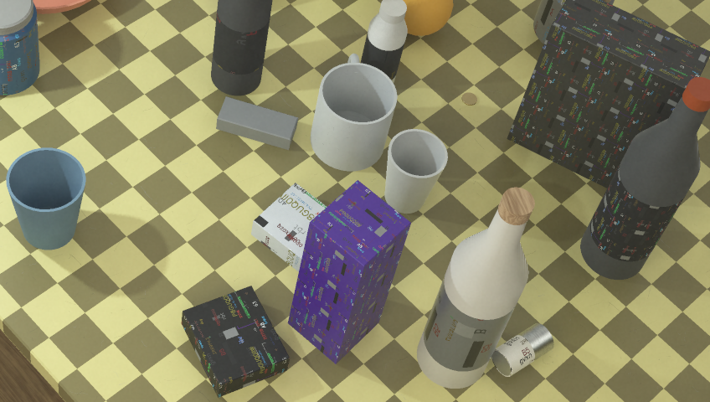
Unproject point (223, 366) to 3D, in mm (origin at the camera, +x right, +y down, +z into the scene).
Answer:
(-134, 168, 1447)

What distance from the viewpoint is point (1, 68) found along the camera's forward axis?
1.58m

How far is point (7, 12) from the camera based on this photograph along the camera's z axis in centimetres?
154.4

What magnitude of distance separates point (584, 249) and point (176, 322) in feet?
1.54

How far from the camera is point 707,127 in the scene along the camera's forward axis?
1.76 meters

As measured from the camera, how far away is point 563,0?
1.72 meters

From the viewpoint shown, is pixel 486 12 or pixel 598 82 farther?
pixel 486 12

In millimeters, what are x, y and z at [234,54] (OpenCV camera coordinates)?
(-136, -166, 1616)

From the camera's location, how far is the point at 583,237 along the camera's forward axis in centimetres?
161.9

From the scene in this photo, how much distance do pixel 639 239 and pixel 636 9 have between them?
43.0 centimetres

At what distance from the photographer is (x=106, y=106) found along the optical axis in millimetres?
1642

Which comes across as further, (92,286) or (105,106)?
(105,106)

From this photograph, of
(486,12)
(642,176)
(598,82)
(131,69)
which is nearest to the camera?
(642,176)

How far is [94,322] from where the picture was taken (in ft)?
4.87

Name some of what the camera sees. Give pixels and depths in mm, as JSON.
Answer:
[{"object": "cup", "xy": [47, 190], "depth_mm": 1532}, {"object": "battery", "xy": [522, 349], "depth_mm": 1505}]

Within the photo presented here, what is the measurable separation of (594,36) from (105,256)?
57.6 centimetres

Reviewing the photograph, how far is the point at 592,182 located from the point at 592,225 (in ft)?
0.36

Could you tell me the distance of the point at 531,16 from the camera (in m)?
1.82
